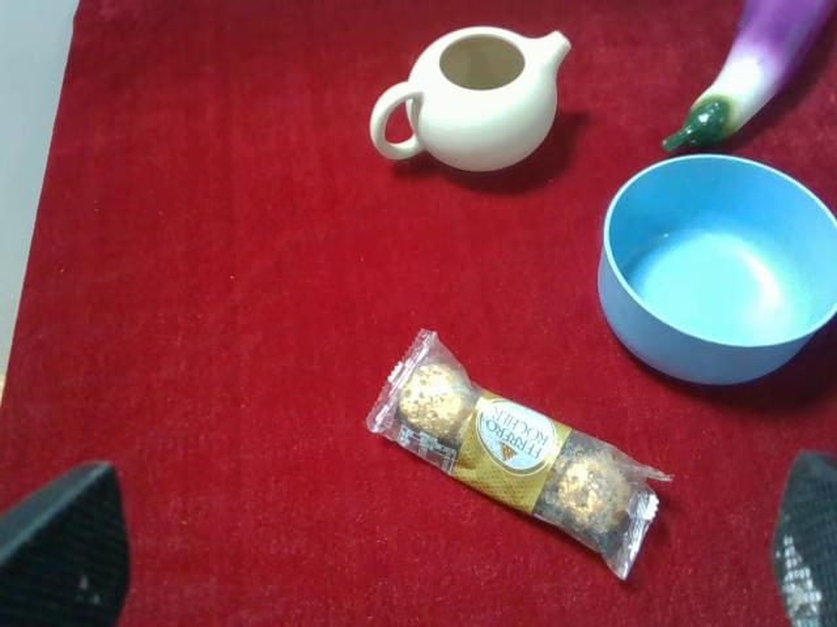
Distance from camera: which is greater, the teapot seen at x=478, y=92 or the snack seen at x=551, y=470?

the teapot

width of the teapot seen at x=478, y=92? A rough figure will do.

10 cm

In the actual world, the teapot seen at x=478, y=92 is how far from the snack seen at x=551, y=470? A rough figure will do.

21 cm

